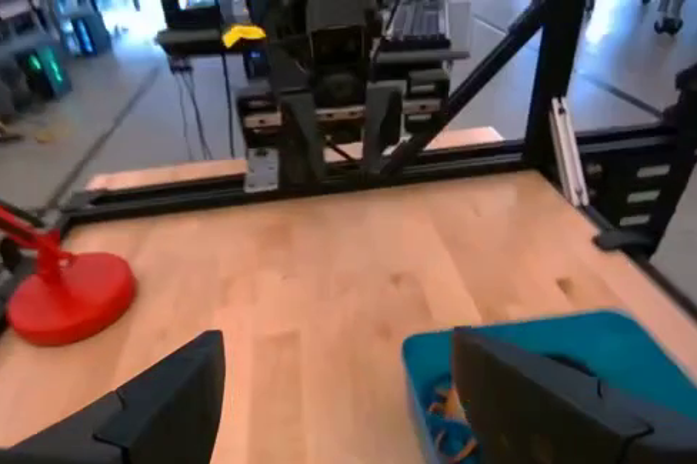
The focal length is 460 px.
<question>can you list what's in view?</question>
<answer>there's a wooden tabletop, a blue bin with some items in it, a red round base, a black metal frame, dark gripper fingers and some cables.</answer>
<question>sideways offset the bin located at [646, 360] vs gripper</question>
<answer>Close to 250 mm right.</answer>
<question>How far ahead, along the approach direction, is the bin located at [646, 360] from the gripper fingers?</question>
<answer>About 197 mm along the axis.</answer>
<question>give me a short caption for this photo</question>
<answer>a gripper's view of a wooden workbench with a blue bin and a red round base.</answer>
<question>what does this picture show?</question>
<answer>it shows a gripper's view over a light wooden table with a blue bin on the right, a red round base on the left and black robotic-looking equipment mounted at the far edge.</answer>
